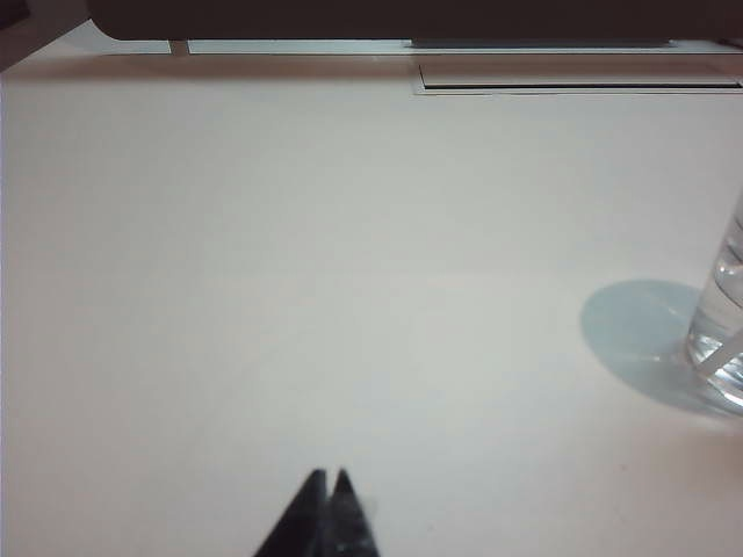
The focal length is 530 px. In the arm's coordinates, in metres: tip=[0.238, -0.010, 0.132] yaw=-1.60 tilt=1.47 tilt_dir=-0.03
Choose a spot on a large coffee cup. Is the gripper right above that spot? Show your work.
Large coffee cup: pixel (722, 337)
Going straight down, the gripper lands: below the picture
Gap right in the picture ≈ 0.169 m
Gap up in the picture ≈ 0.136 m
Picture right, in the arm's axes = (cos(yaw), sin(yaw)) = (cos(-1.60), sin(-1.60)) = (-0.029, -1.000)
Picture up, in the arm's axes = (-sin(yaw), cos(yaw)) = (1.000, -0.029)
Move = gap right × picture right + gap up × picture up = 0.169 × (-0.029, -1.000) + 0.136 × (1.000, -0.029) = (0.131, -0.173) m
Target = tip + move = (0.238, -0.010) + (0.131, -0.173) = (0.369, -0.183) m
Length of the move = √(0.131² + (-0.173)²) = 0.217 m
Lined up (within 0.02 m)? 0.217 ≥ 0.02, so no
